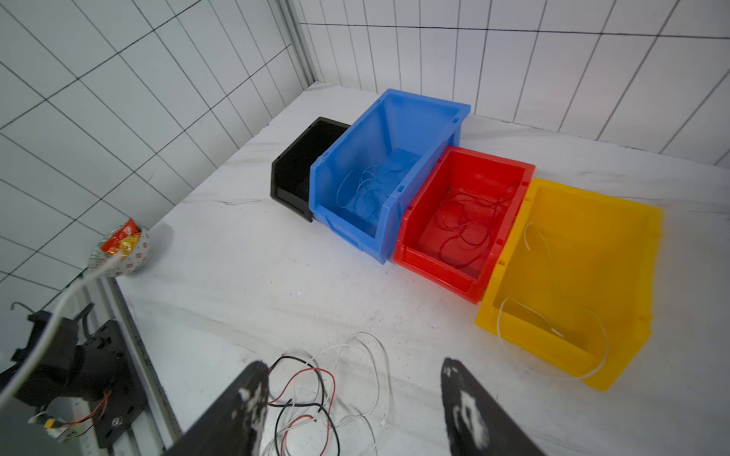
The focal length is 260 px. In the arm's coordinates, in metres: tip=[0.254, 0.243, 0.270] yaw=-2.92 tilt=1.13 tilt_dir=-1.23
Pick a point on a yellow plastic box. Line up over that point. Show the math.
Yellow plastic box: pixel (623, 236)
Spot straight below the gripper: (407, 417)
Gap right in the image ~ 0.270 m
Gap up in the image ~ 0.160 m
Image right, in the arm's axes = (cos(yaw), sin(yaw)) = (cos(-2.92), sin(-2.92)) = (-0.976, -0.220)
Image up, in the arm's axes = (-sin(yaw), cos(yaw)) = (0.220, -0.976)
Move = gap right * image right + gap up * image up = 0.270 * (-0.976, -0.220) + 0.160 * (0.220, -0.976) = (-0.228, -0.216) m
Goal = tip + move = (0.254, 0.243) + (-0.228, -0.216) = (0.026, 0.027) m
Length of the move = sqrt((-0.228)**2 + (-0.216)**2) = 0.314 m
Lined up before the move (within 0.02 m)? 0.314 >= 0.02, so no
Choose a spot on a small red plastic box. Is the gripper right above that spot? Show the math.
Small red plastic box: pixel (435, 268)
Spot straight below the gripper: (407, 417)
Gap right in the image ~ 0.056 m
Gap up in the image ~ 0.147 m
Image right, in the arm's axes = (cos(yaw), sin(yaw)) = (cos(-2.92), sin(-2.92)) = (-0.976, -0.220)
Image up, in the arm's axes = (-sin(yaw), cos(yaw)) = (0.220, -0.976)
Move = gap right * image right + gap up * image up = 0.056 * (-0.976, -0.220) + 0.147 * (0.220, -0.976) = (-0.022, -0.156) m
Goal = tip + move = (0.254, 0.243) + (-0.022, -0.156) = (0.232, 0.087) m
Length of the move = sqrt((-0.022)**2 + (-0.156)**2) = 0.158 m
Lined up (within 0.02 m)? 0.158 >= 0.02, so no
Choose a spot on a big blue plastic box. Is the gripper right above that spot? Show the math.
Big blue plastic box: pixel (340, 221)
Spot straight below the gripper: (407, 417)
Gap right in the image ~ -0.073 m
Gap up in the image ~ 0.234 m
Image right, in the arm's axes = (cos(yaw), sin(yaw)) = (cos(-2.92), sin(-2.92)) = (-0.976, -0.220)
Image up, in the arm's axes = (-sin(yaw), cos(yaw)) = (0.220, -0.976)
Move = gap right * image right + gap up * image up = -0.073 * (-0.976, -0.220) + 0.234 * (0.220, -0.976) = (0.123, -0.212) m
Goal = tip + move = (0.254, 0.243) + (0.123, -0.212) = (0.377, 0.031) m
Length of the move = sqrt(0.123**2 + (-0.212)**2) = 0.245 m
Lined up (within 0.02 m)? 0.245 >= 0.02, so no
